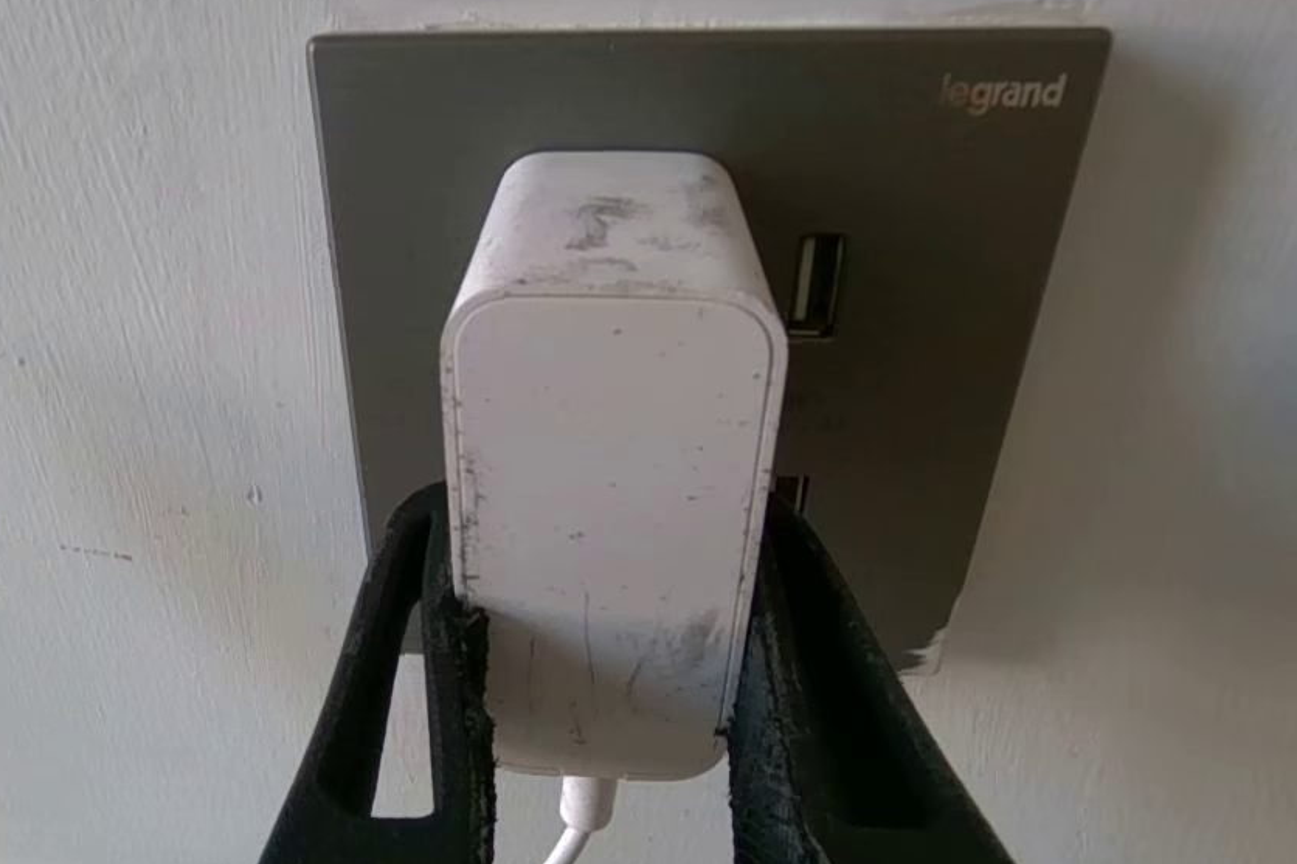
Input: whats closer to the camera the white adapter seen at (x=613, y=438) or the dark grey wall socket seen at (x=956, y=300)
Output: white adapter
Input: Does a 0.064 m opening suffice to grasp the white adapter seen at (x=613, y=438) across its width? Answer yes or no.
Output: Yes
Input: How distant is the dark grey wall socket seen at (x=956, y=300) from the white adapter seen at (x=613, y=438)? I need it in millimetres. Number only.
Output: 61
